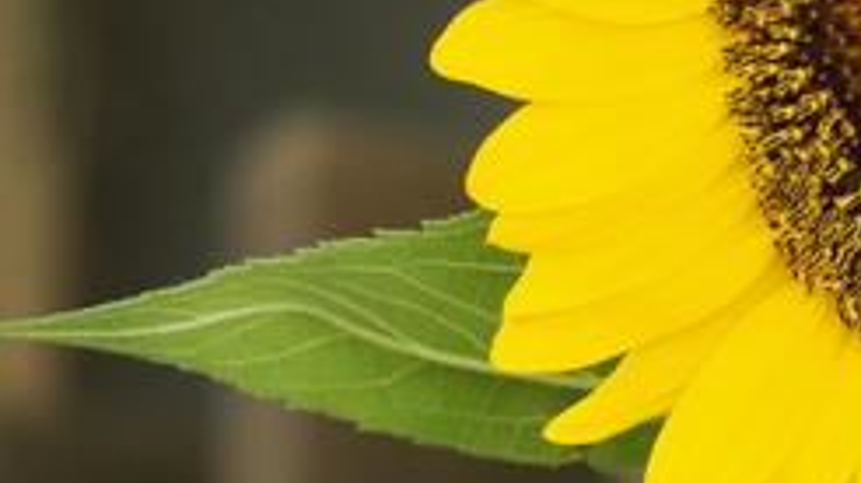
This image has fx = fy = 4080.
Query: Estimate depth: the yellow petal @ [572, 54]. No need to be exact. Write numbers in words.
Result: Fifty centimetres.
Query: How far off is point [554, 43] from whoever took this picture? No need to be exact. Write numbers in words.
Result: Fifty centimetres.
Query: Say how far point [729, 411] is from the yellow petal @ [572, 54]. No need to be exact. Write numbers in words.
Result: Five centimetres.
Query: Let me know the depth of point [729, 411]. No need to be exact. Write numbers in words.
Result: Fifty-one centimetres.
Query: What's the camera depth reading for point [239, 341]? No need to be exact. Write numbers in words.
Result: Fifty-two centimetres.
Query: Point [666, 33]: less than 40 centimetres from camera?
Result: No.
